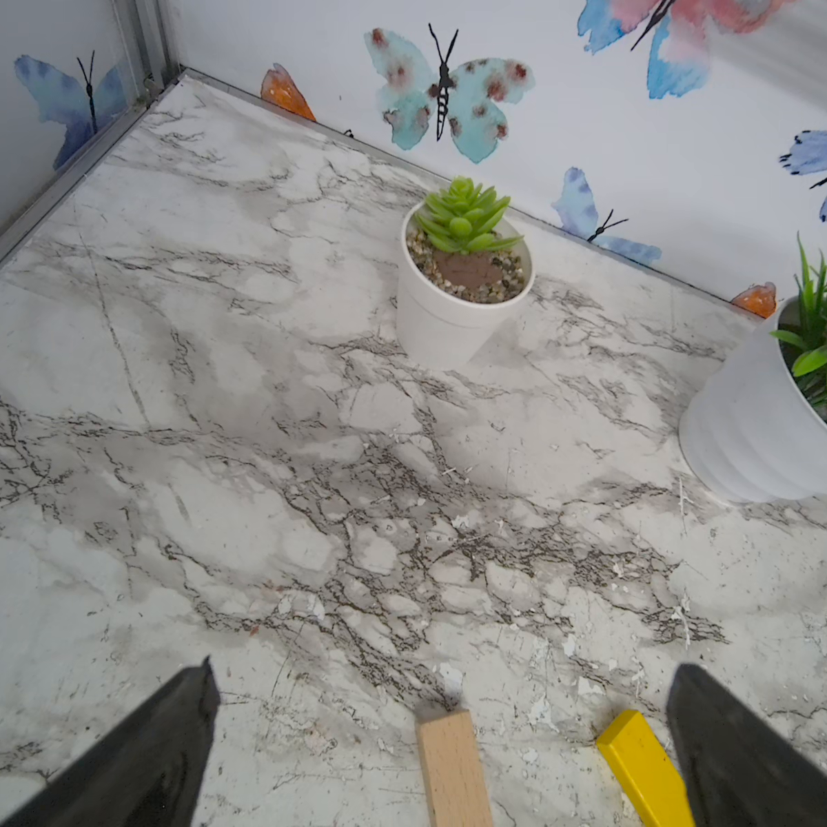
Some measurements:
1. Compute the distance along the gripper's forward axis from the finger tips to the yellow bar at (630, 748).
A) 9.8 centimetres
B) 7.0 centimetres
A) 9.8 centimetres
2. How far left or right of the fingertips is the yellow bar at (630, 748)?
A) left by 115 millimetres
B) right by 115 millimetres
B) right by 115 millimetres
